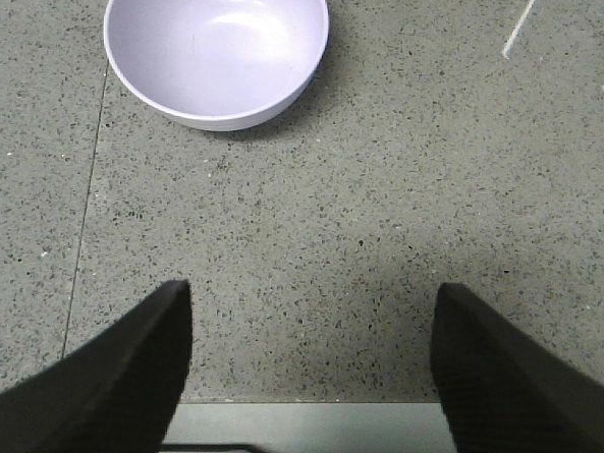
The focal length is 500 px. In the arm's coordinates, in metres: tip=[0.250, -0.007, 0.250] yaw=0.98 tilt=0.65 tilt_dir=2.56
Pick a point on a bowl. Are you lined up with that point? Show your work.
Bowl: pixel (218, 45)
Where the gripper would land if it went straight down: (309, 330)
Gap right in the picture ≈ -0.066 m
Gap up in the picture ≈ 0.190 m
Picture right, in the arm's axes = (cos(yaw), sin(yaw)) = (cos(0.98), sin(0.98)) = (0.557, 0.830)
Picture up, in the arm's axes = (-sin(yaw), cos(yaw)) = (-0.830, 0.557)
Move = gap right · picture right + gap up · picture up = -0.066 · (0.557, 0.830) + 0.190 · (-0.830, 0.557) = (-0.194, 0.051) m
Goal = tip + move = (0.250, -0.007) + (-0.194, 0.051) = (0.056, 0.044) m
Length of the move = √((-0.194)² + 0.051²) = 0.201 m
Lined up (within 0.02 m)? 0.201 ≥ 0.02, so no
